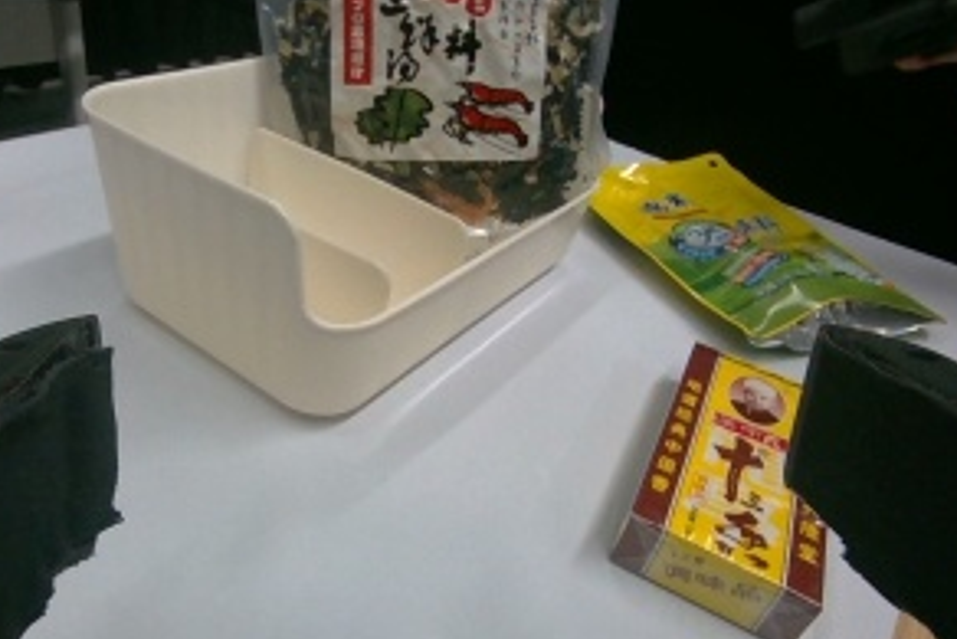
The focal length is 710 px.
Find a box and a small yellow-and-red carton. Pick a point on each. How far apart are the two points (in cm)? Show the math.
Box: pixel (290, 260), depth ≈ 22.3 cm
Small yellow-and-red carton: pixel (722, 539), depth ≈ 22.1 cm
Difference across the image ≈ 16.1 cm
Depth difference = 22.3 - 22.1 = 0.2 cm
Distance = √(difference across the image² + depth difference²) = √(16.1² + 0.2²) = 16.1 cm
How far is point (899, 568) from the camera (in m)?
0.067
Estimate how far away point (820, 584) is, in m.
0.212
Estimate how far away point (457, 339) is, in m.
0.330
